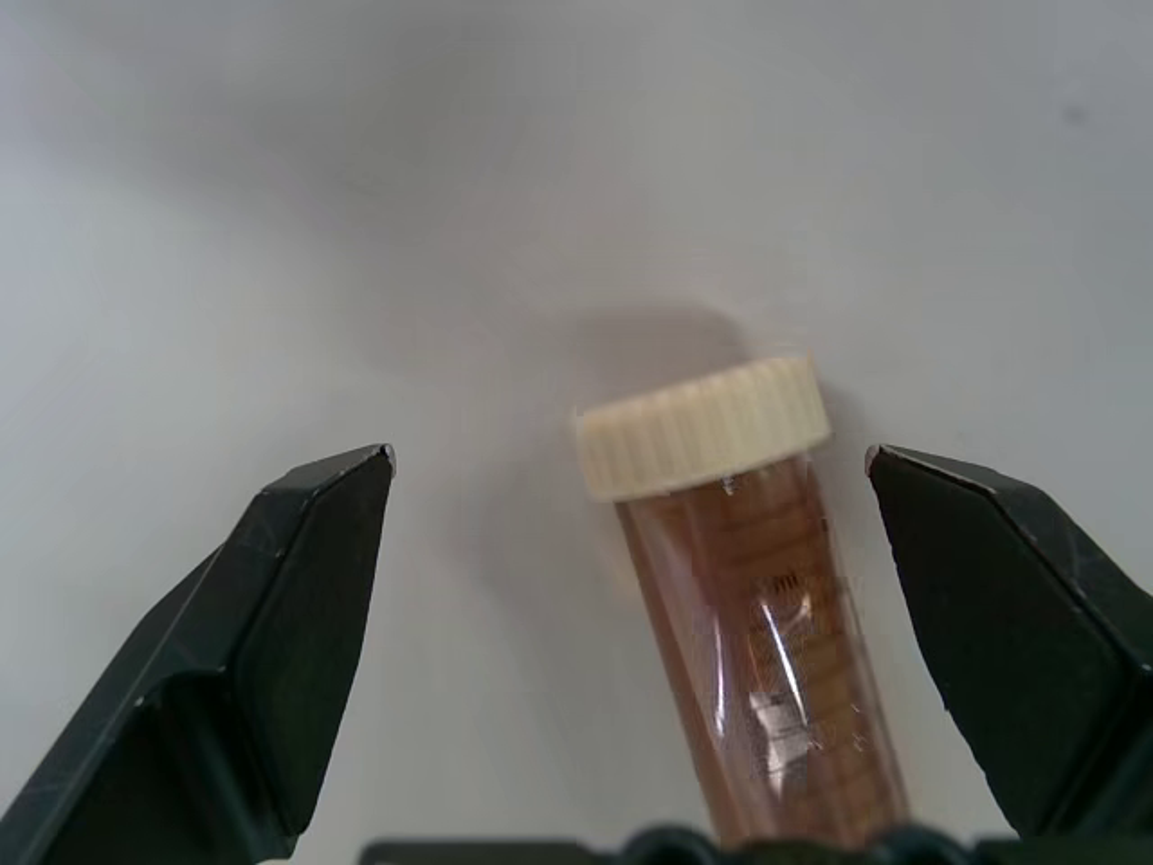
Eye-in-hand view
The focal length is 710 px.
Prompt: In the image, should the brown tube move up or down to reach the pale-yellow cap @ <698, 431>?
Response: up

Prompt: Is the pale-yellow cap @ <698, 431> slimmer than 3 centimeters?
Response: yes

